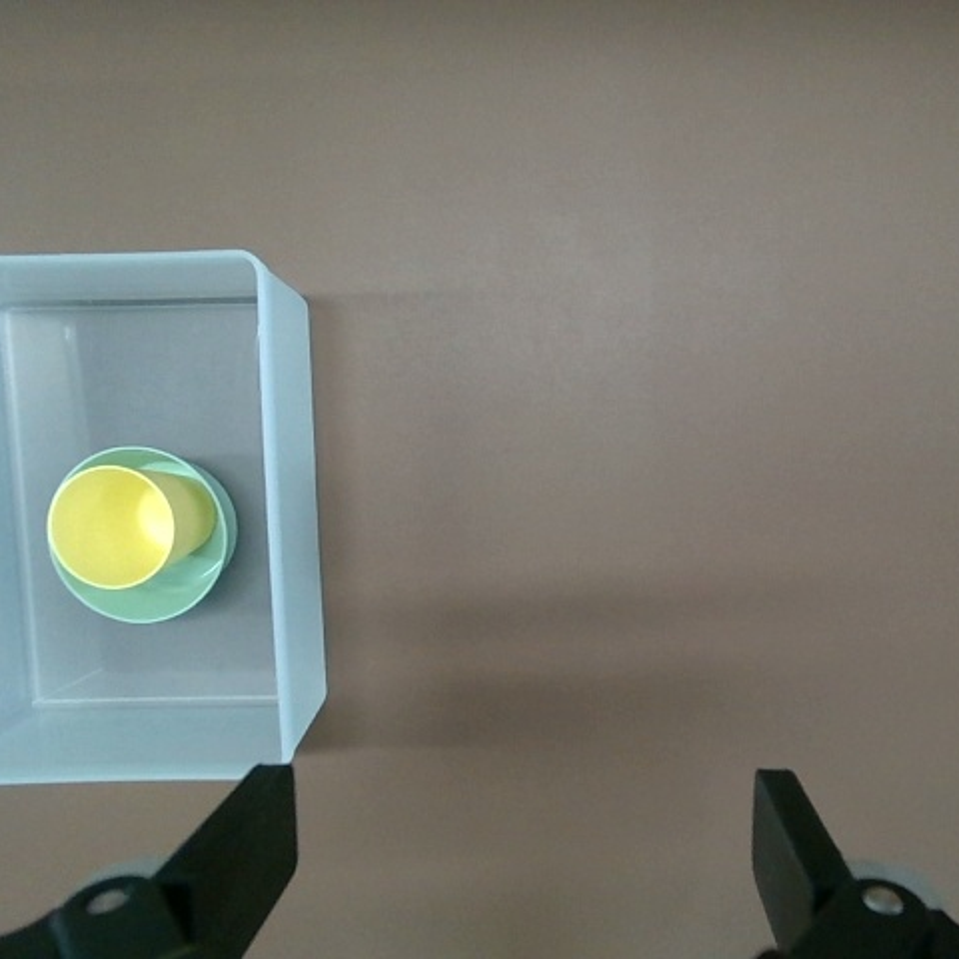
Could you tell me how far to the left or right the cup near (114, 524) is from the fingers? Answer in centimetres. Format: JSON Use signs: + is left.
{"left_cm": 27.8}
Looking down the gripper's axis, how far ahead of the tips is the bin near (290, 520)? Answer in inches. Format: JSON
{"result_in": 13.0}
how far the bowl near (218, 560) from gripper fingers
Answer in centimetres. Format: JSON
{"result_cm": 43.5}
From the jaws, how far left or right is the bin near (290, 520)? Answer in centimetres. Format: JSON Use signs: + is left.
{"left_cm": 17.3}
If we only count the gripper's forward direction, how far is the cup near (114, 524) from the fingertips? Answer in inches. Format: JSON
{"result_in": 12.4}
